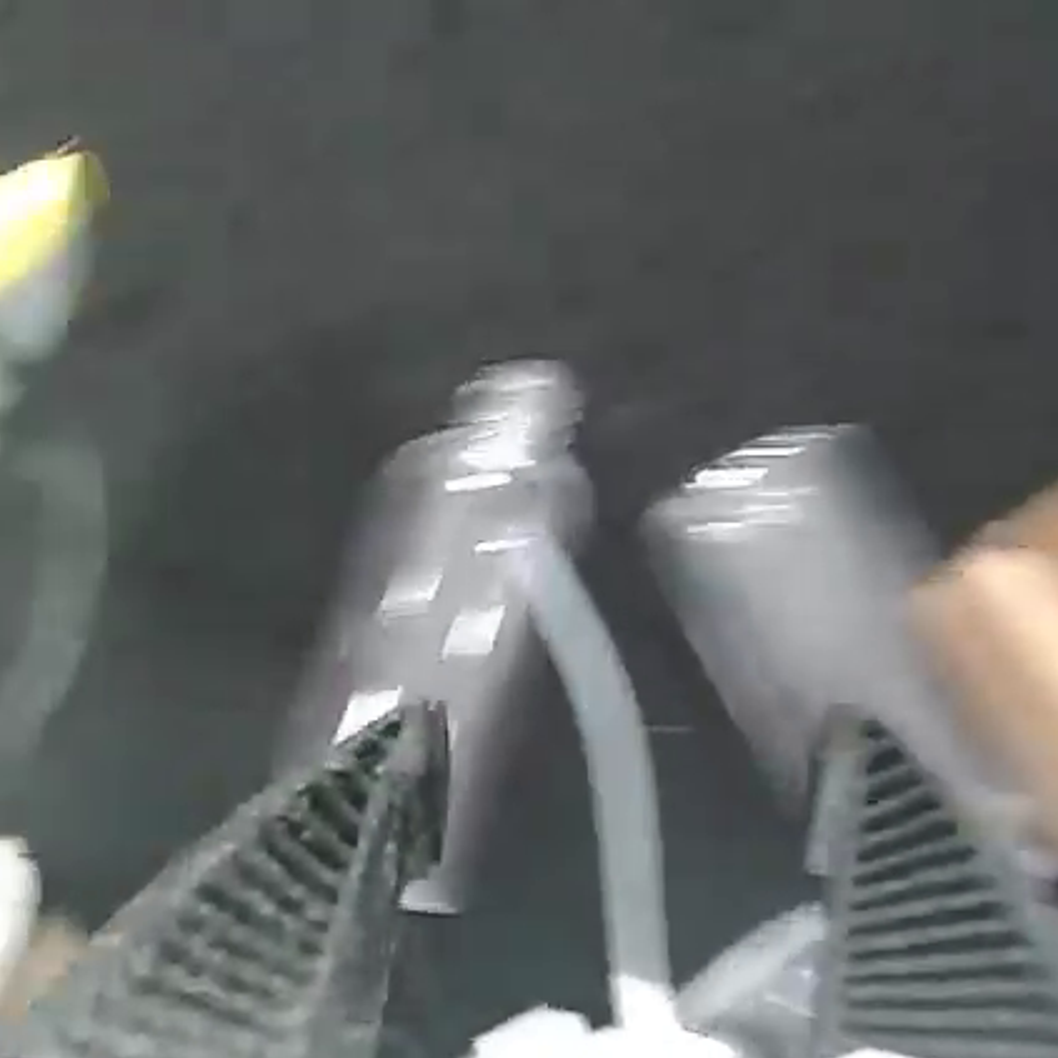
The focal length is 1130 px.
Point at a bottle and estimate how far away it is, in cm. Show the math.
Position in the image: (428, 624)
Endpoints: (340, 592), (538, 654)
Span in the image = sqrt((538 - 340)**2 + (654 - 592)**2) = 207 px
Real span ~ 4.7 cm
Distance = focal length * real span / span in the image = 1130 * 4.7 / 207 = 25.7 cm
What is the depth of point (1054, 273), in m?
0.255
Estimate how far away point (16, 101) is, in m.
0.285
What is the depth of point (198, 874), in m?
0.099
